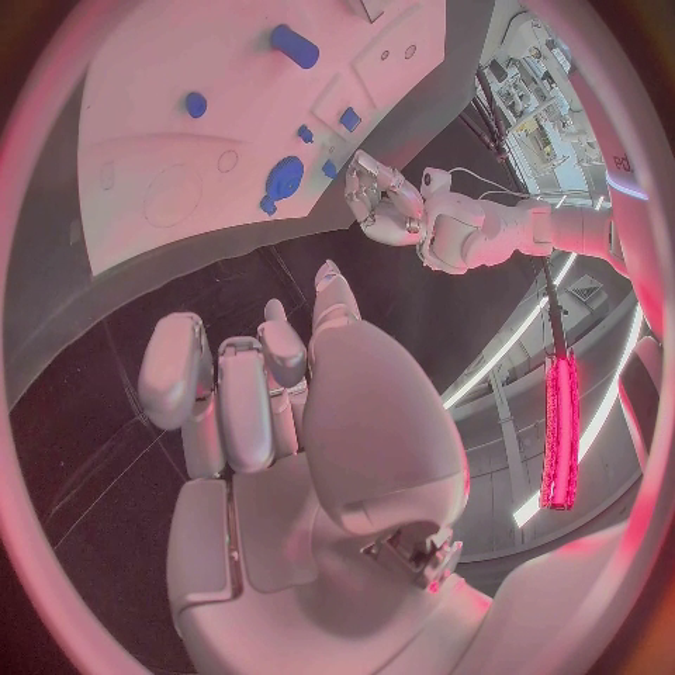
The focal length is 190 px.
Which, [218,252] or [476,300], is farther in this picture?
[476,300]

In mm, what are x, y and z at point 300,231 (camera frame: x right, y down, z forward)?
(-81, -221, 459)

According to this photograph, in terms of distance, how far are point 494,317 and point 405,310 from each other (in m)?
0.656

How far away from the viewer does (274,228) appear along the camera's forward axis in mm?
350

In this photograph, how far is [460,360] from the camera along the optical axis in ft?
3.578

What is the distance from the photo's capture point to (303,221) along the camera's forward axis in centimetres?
42.2

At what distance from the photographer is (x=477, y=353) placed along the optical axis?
1.042 m

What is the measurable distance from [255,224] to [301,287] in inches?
29.59

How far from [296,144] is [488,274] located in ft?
4.083

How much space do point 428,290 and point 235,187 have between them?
3.462 feet

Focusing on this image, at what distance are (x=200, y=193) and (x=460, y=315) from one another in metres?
1.273

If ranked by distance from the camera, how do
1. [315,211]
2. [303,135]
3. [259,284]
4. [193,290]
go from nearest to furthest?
[303,135] < [315,211] < [193,290] < [259,284]

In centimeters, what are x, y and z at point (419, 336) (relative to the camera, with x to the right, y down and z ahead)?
(54.1, -0.2, 108.6)

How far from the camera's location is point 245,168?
17.2 centimetres

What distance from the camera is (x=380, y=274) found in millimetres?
994

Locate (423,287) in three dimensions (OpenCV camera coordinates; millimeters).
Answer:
(530, -228, 994)

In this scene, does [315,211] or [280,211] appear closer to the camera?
[280,211]

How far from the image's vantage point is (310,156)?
237 mm

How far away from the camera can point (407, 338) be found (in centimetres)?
109.8

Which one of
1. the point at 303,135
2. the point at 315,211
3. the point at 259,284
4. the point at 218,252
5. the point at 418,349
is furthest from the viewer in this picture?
the point at 418,349

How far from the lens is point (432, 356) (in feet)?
3.635

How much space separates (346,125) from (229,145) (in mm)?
173
